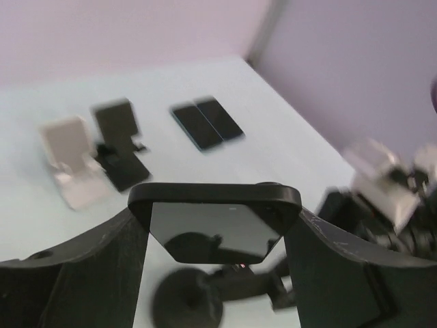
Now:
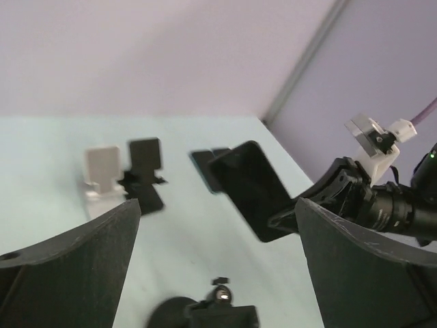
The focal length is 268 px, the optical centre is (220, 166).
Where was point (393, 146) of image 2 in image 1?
moved
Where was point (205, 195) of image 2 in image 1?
[195, 155]
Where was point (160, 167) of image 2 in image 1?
[137, 133]
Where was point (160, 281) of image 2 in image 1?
[159, 257]
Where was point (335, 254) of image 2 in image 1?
on the gripper
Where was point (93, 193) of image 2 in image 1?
[63, 175]
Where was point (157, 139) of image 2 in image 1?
[127, 102]
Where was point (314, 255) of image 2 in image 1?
on the gripper
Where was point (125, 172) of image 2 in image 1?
[97, 144]
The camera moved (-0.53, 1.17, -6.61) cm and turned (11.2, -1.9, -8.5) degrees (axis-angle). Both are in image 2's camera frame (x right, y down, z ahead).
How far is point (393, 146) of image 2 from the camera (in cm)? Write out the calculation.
Same point in image 1: it moved, so can't triangulate
Estimated depth ≈ 27.6 cm
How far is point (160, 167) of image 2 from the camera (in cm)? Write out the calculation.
Same point in image 1: (137, 133)
Lens distortion: small
With the camera's turn undone = (137, 133) rotated by (-11.2, 1.9, 8.5) degrees = (149, 174)
Parallax in x = 149 - 160 = -11 px
Pixels from centre = 149 - 220 = -71 px
Depth = (focal length × move right - pixels from centre × move ahead) / parallax = (268 × (-0.53) - (-71) × (-6.61)) / (-11) = (-142.04 - 469.31) / (-11) = -611.35 / (-11) = 55.6 cm
